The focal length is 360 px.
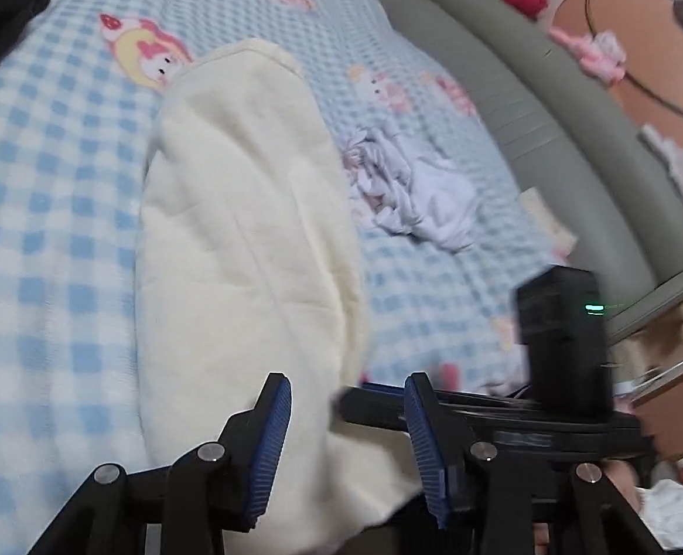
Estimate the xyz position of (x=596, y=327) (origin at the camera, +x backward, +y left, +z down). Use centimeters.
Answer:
(-16.5, -14.3, 2.7)

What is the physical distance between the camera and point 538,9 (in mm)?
909

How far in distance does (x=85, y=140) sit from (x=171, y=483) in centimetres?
22.0

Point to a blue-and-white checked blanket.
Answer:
[33,229]

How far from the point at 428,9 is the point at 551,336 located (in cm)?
143.4

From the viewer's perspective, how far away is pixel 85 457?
0.110 m

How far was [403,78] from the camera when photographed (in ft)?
2.387

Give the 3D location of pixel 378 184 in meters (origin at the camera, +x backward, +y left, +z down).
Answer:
(-0.421, -0.043, -0.110)

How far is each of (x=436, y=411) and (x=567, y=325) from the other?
115 mm

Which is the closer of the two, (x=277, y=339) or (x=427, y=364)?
(x=277, y=339)

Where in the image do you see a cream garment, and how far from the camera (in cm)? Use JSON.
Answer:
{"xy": [243, 229], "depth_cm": 18.9}

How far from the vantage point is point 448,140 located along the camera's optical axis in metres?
0.687

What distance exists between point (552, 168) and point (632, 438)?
2.806ft

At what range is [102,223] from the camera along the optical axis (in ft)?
0.559

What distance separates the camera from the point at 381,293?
33.0cm

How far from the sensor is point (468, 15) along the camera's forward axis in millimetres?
1006

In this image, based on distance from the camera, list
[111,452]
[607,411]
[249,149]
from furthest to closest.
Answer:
[249,149] > [607,411] > [111,452]

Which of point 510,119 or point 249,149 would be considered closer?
point 249,149

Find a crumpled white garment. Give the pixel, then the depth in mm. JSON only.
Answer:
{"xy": [413, 188], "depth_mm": 408}

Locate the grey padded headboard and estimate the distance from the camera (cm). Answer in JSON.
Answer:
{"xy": [548, 118], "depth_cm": 83.8}

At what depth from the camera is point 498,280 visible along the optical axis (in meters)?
0.489
